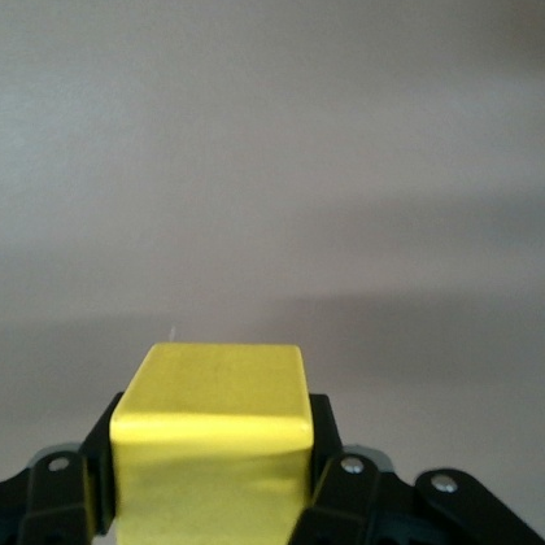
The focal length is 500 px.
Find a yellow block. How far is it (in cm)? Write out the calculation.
Location: (212, 419)
Edge pixels: (113, 445), (310, 445)
Size in pixels = 310 - 113 = 197 px
True size ~ 4.9 cm
Depth = focal length * true size / size in pixels = 500 * 4.9 / 197 = 12.4 cm
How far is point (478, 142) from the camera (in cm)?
27.9
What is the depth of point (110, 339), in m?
0.302
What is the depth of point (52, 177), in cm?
28.8
